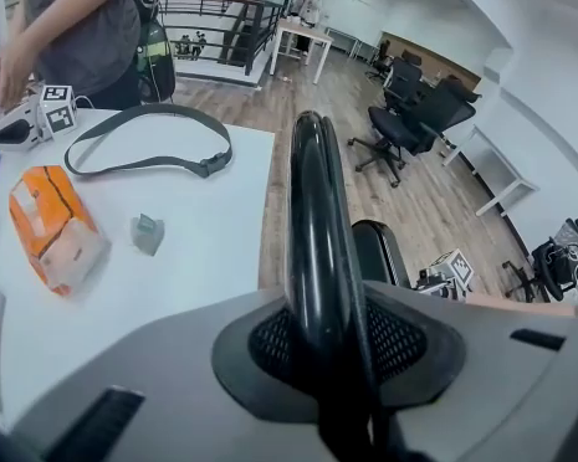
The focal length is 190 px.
[request] So how far away from us is the white table @ 182,250 in this picture in meters?
[reply] about 0.23 m
[request] Which is closest to the camera between the spot at 461,57 and the spot at 461,250?
[reply] the spot at 461,250
[request] distance from camera to the spot at 445,186 in meters?
[reply] about 1.69 m
[request] Determine whether the spot at 246,181 is located at a distance greater than 0.1 m from the camera.
[reply] yes
[request] Which of the spot at 231,63 and the spot at 359,159 is the camera farther from?
[reply] the spot at 231,63
[request] What's the distance to the spot at 383,316 from the camera position in meters?
[reply] about 0.08 m
[request] Find the real distance, not the image one, between the white table @ 182,250 and the spot at 246,181. I need it in meters.
[reply] about 0.13 m
